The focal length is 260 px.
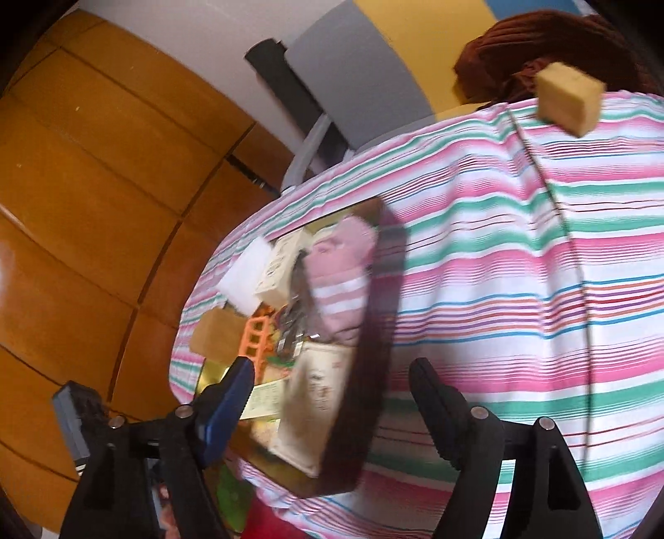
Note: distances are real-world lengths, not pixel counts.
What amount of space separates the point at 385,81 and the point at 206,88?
96.6cm

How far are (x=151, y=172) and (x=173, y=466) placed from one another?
1077mm

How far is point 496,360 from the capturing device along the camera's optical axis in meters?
0.143

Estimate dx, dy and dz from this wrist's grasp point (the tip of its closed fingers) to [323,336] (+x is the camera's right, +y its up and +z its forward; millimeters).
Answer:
(-7, 0, 68)

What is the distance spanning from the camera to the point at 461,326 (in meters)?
0.174

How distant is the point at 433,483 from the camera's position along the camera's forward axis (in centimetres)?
12.0

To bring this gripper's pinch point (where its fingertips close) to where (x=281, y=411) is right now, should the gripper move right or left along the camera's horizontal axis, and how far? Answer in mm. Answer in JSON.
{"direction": "left", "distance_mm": 40}

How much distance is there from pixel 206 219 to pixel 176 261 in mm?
221

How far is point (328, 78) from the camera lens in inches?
27.38

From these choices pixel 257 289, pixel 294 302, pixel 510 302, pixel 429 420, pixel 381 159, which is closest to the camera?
pixel 429 420

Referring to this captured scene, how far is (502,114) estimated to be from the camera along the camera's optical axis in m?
0.235

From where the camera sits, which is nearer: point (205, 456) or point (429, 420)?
point (205, 456)

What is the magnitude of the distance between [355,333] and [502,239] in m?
0.146

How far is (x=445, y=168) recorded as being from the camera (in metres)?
0.260

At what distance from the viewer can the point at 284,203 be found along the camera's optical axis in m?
0.552

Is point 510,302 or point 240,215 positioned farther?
point 240,215

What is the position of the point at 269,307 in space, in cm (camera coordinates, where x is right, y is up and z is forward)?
(-7.9, -2.4, 32.6)

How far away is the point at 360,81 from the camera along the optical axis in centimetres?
66.7

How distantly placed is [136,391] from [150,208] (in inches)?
25.43

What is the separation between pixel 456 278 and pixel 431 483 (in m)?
0.159

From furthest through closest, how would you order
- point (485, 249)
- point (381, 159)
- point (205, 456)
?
point (381, 159) > point (485, 249) > point (205, 456)

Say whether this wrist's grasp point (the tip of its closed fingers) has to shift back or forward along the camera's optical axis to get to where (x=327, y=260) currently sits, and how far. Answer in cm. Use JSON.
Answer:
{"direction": "forward", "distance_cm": 7.0}

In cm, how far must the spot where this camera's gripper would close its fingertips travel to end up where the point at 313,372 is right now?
5.9

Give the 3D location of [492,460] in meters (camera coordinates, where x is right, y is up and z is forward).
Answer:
(0.045, -0.048, 0.049)

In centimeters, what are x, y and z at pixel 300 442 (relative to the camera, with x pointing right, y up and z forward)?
(-2.2, -10.9, 15.8)

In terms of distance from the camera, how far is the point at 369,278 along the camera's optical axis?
0.646 feet
